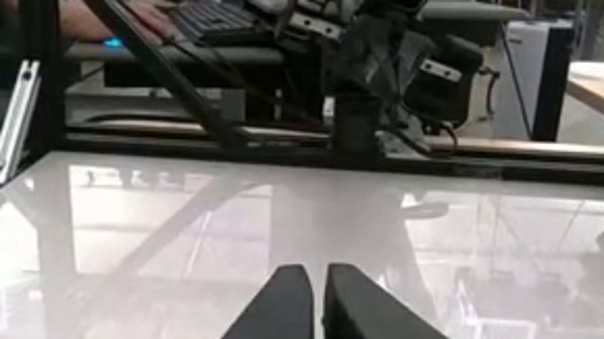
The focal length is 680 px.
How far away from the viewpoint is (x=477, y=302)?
1.767 feet

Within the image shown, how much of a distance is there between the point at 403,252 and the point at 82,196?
13.28 inches

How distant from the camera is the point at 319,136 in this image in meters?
0.87

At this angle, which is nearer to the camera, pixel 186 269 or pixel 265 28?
pixel 186 269

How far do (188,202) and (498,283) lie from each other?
31.7 centimetres

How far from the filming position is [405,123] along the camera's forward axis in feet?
2.79

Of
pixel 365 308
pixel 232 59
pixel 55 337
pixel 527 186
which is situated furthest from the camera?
pixel 232 59

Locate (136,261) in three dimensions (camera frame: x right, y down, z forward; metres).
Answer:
(-0.142, 0.078, 0.567)

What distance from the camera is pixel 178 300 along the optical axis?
51.1cm

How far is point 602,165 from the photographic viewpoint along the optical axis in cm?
84.7

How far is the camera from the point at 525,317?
0.52m

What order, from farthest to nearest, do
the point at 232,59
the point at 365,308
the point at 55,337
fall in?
the point at 232,59
the point at 55,337
the point at 365,308

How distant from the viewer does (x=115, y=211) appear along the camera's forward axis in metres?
0.67

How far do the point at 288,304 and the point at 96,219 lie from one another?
596 mm

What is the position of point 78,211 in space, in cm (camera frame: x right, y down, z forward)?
(-22.6, 4.2, 66.3)

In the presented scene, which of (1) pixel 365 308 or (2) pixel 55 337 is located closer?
(1) pixel 365 308

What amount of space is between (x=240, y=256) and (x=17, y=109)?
1.216 ft

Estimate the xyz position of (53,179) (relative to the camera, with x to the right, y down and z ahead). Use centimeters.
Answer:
(-28.2, 1.2, 74.4)

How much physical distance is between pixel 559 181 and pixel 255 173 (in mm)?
363

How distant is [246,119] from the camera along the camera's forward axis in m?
0.89

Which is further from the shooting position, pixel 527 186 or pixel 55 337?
pixel 527 186

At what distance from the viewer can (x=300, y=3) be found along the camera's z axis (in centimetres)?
62.5

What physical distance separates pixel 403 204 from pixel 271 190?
0.14 m
